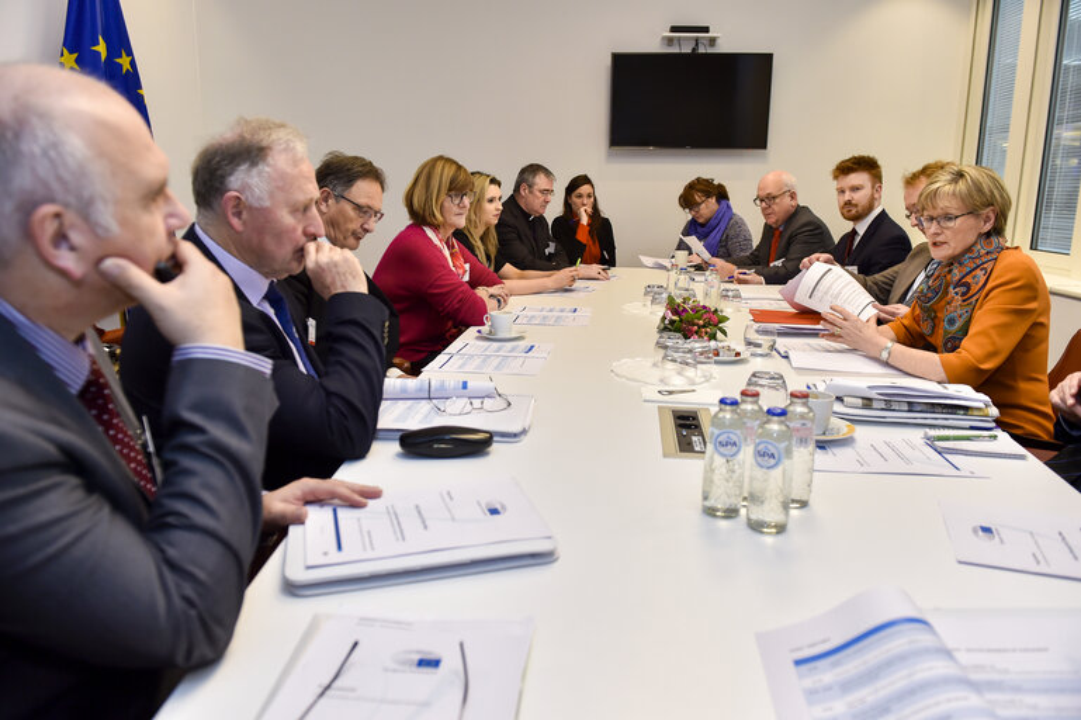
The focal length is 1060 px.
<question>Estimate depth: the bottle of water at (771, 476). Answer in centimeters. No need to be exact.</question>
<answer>The bottle of water at (771, 476) sits about 145 cm away.</answer>
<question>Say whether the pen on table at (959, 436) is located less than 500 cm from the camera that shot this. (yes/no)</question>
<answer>yes</answer>
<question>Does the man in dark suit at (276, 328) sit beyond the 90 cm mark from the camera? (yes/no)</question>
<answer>yes</answer>
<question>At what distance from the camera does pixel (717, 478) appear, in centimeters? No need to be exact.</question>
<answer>Its depth is about 151 cm.</answer>
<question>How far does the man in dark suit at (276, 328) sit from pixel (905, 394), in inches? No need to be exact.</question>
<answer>Approximately 45 in.</answer>
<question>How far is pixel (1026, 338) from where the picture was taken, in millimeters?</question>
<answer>About 2364 mm from the camera.</answer>
